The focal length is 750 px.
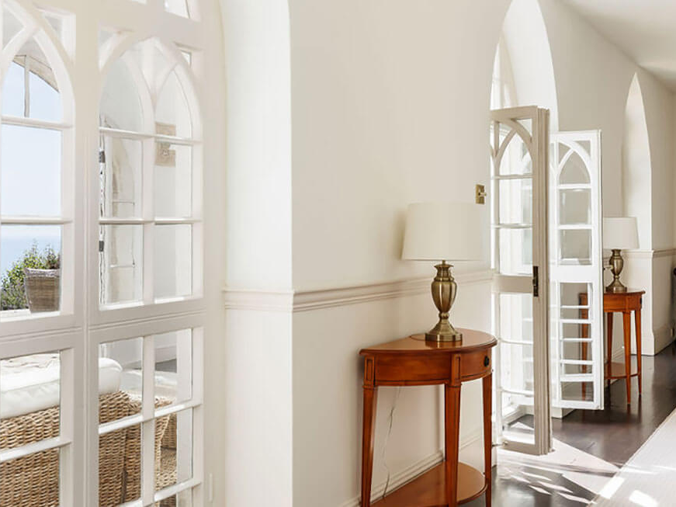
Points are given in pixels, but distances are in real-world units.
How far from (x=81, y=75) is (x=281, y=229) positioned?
845mm

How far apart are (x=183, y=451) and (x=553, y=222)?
10.6 feet

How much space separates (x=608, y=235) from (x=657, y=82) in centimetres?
348

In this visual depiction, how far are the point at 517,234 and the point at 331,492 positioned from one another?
7.33ft

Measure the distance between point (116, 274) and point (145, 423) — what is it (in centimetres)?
53

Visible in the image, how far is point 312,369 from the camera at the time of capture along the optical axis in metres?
2.85

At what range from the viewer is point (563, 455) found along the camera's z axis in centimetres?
429

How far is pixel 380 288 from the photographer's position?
3256 millimetres

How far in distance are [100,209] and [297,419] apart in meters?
1.02

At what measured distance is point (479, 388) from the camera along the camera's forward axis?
4.07 metres

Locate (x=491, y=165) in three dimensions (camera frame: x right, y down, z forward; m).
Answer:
(0.95, -0.54, 4.54)

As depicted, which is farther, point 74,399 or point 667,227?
point 667,227

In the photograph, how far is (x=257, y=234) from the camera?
2.82 meters

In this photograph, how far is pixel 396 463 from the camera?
3.39 metres

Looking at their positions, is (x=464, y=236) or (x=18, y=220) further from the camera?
(x=464, y=236)

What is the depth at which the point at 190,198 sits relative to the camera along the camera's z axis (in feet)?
9.12

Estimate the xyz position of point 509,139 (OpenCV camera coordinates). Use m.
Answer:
(1.02, -0.68, 4.39)

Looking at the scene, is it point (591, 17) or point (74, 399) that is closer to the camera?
point (74, 399)

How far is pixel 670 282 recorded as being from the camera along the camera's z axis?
883 centimetres

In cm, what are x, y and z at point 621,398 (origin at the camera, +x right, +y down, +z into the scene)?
(222, 114, 572)

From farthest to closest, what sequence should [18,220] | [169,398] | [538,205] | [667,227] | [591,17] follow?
1. [667,227]
2. [591,17]
3. [538,205]
4. [169,398]
5. [18,220]

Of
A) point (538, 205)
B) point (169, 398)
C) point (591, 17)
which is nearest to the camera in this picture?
point (169, 398)

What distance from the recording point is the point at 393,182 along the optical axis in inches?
133
